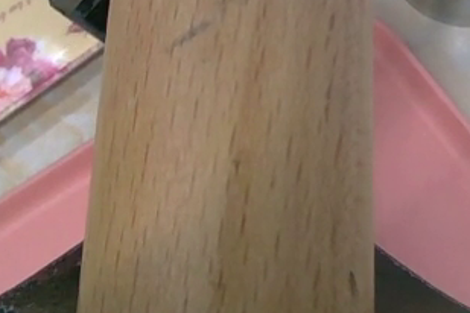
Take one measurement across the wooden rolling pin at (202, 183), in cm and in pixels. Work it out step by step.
Physical span ≈ 3.2 cm
Edge pixels: (93, 183), (370, 183)
Span in the image = 370 − 93 = 277 px
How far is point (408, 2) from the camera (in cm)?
27.8
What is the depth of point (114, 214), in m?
0.07
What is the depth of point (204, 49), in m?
0.07
